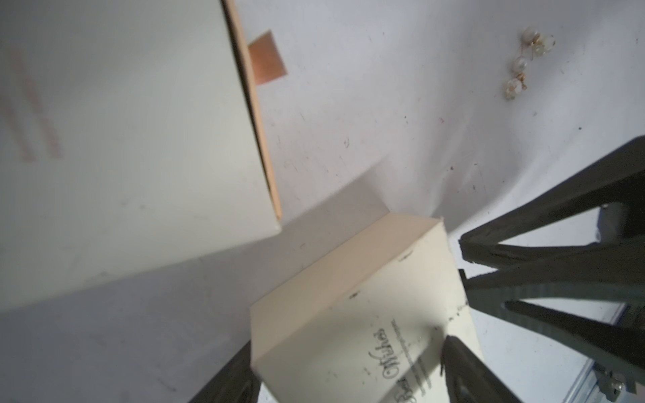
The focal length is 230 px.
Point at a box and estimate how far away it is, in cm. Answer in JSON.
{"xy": [350, 329], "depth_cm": 8.2}
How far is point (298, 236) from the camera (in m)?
0.102
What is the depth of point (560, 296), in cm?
8.3
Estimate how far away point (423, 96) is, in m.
0.121
